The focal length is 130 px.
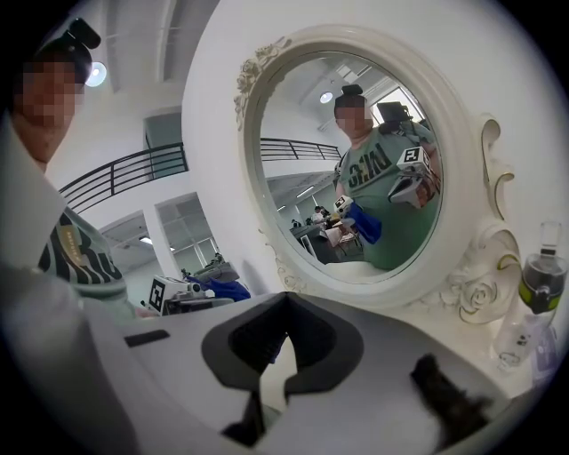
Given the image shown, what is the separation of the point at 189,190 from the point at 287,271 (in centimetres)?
249.8

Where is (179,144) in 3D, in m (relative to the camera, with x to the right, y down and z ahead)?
(-2.301, -1.776, 2.159)

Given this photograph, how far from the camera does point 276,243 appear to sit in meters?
0.454

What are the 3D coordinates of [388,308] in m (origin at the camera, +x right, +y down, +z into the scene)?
(0.209, 0.168, 0.211)

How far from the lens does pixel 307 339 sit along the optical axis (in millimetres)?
77

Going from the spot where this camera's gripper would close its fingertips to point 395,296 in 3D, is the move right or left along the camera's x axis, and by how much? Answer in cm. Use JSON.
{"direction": "right", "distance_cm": 20.9}

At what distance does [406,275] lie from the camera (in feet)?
0.602

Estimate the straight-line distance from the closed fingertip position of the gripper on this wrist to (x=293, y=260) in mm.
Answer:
327

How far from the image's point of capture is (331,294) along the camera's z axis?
0.338 meters

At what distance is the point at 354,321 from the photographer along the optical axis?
0.060 meters

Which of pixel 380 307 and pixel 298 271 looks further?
pixel 298 271

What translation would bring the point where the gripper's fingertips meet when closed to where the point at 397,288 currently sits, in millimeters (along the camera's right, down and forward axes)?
(211, 60, 85)

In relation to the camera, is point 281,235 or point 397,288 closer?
point 397,288

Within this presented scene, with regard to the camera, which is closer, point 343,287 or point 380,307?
point 380,307

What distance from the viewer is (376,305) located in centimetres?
22.8

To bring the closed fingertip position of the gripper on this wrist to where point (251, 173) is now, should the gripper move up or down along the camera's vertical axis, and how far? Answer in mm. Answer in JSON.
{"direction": "up", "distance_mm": 237}

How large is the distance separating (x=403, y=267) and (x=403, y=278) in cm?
2.5

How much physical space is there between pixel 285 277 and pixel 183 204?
280.4cm

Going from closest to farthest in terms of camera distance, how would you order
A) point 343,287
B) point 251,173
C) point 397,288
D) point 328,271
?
point 397,288 < point 343,287 < point 328,271 < point 251,173

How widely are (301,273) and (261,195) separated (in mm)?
295

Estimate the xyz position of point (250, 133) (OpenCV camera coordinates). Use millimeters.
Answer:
(-117, -303, 377)

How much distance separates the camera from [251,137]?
1.262ft

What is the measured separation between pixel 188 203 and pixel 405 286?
310.0cm

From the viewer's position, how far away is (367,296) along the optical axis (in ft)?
0.803

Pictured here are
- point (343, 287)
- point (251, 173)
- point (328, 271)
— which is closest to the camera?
point (343, 287)

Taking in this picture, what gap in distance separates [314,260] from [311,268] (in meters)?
0.029

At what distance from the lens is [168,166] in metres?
2.072
